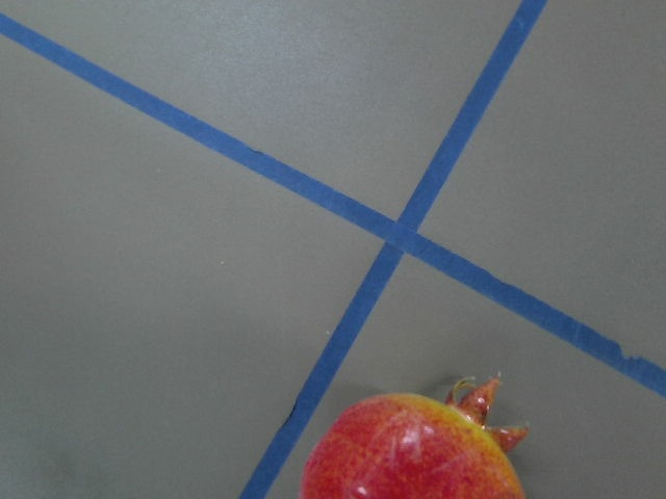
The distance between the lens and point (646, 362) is 19.4 centimeters.
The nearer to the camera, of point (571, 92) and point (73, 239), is point (571, 92).
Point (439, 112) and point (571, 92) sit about 5.7 centimeters from each other.
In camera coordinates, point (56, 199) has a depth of 24.9 centimeters.
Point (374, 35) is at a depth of 22.6 centimeters.
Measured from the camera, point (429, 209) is 21.5 centimeters away.
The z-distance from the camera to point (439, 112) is 21.7 centimeters.
